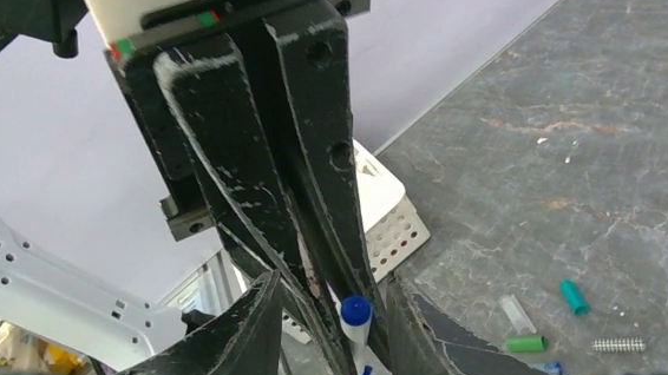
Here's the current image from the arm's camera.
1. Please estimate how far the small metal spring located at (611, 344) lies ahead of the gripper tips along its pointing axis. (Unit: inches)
3.7 in
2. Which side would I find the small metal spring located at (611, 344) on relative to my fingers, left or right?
Right
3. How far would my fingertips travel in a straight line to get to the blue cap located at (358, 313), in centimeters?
2.0 cm
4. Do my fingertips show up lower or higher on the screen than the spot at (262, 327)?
Higher
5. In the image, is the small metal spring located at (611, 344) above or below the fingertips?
Below
